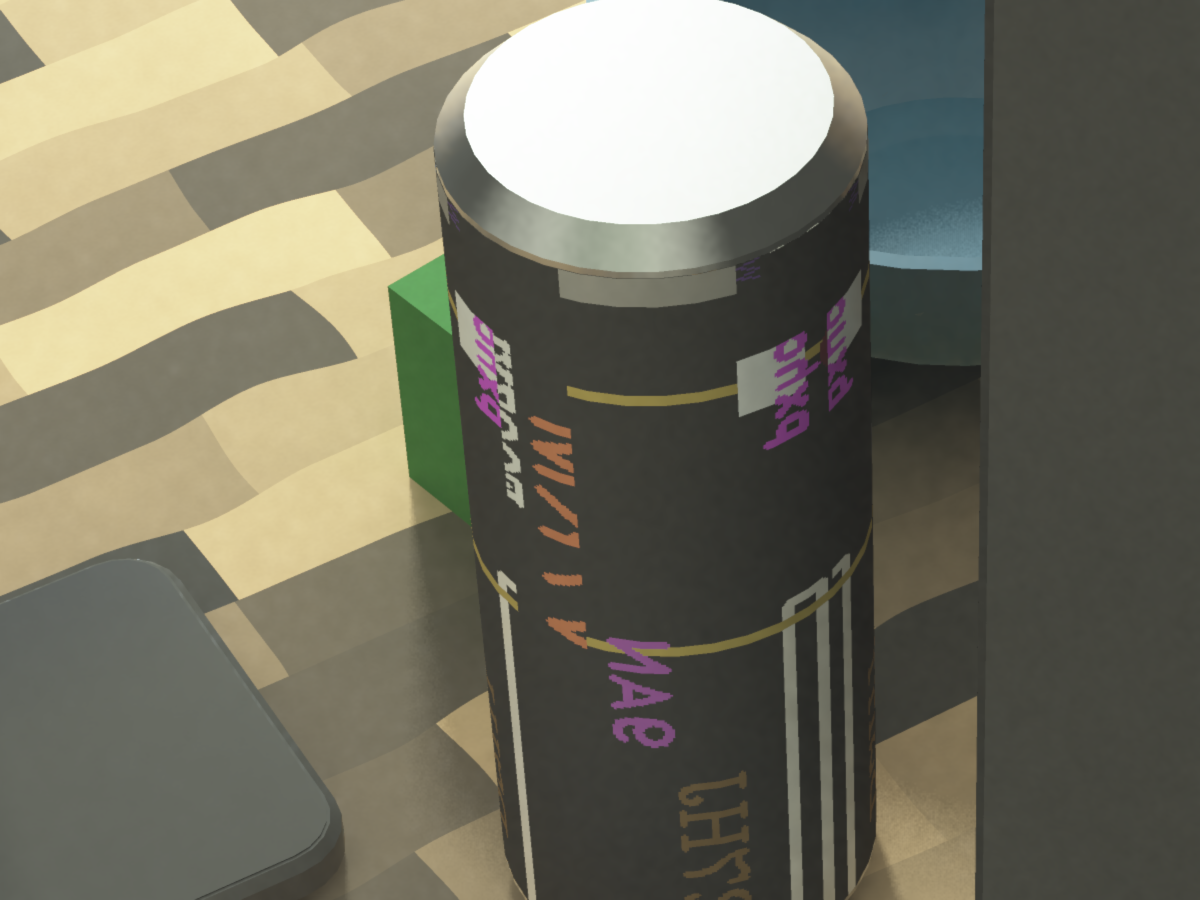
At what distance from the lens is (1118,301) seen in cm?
39.7

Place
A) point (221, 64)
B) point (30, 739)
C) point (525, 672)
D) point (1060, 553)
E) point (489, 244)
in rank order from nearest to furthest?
point (1060, 553) < point (489, 244) < point (525, 672) < point (30, 739) < point (221, 64)

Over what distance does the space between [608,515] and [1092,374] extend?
0.441ft

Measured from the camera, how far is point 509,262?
0.509m

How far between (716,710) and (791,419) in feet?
0.156

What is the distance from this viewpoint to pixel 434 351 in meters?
0.641

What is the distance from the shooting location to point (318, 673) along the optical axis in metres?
0.639

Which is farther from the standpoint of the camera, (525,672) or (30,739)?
(30,739)

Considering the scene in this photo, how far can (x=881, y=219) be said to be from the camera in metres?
0.703

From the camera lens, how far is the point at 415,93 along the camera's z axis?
2.431 feet

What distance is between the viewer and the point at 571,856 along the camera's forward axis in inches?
22.81

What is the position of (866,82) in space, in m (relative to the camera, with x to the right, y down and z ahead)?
(0.045, -0.062, 0.724)

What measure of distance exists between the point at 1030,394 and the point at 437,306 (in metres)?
0.238

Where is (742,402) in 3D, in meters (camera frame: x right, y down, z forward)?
(0.017, -0.006, 0.519)

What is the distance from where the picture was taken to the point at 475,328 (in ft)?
1.720

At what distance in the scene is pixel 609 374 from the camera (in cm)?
51.4

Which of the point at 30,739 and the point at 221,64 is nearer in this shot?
the point at 30,739

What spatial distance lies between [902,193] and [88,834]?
0.187m

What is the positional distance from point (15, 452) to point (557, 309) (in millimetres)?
191

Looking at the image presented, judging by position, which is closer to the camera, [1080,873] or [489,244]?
[1080,873]

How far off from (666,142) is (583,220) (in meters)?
0.017

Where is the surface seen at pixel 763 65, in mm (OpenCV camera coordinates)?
(20, -47, 523)

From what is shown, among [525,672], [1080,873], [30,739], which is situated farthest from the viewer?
[30,739]
